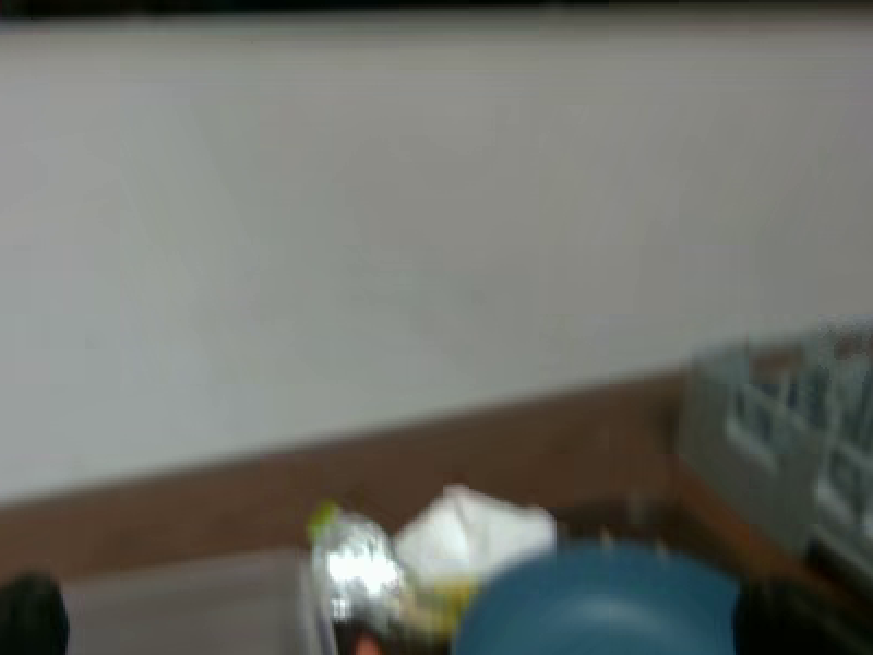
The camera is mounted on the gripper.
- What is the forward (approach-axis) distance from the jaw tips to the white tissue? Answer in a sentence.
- To be level with the white tissue, the gripper must still advance 33.5 cm.
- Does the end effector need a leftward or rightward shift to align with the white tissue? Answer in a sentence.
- Relative to the end effector, the white tissue falls on the right.
